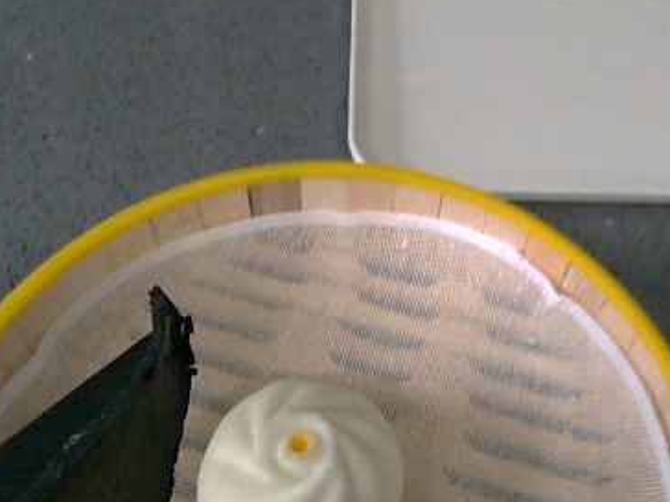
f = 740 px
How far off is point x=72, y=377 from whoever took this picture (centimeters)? About 24.4 cm
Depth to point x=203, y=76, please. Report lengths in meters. About 0.387 m
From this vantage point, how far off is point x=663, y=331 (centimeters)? About 29.3 cm
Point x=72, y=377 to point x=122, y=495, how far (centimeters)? About 16.9 cm
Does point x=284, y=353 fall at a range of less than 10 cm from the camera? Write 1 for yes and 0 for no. 0
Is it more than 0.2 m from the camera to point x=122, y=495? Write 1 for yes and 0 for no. 0
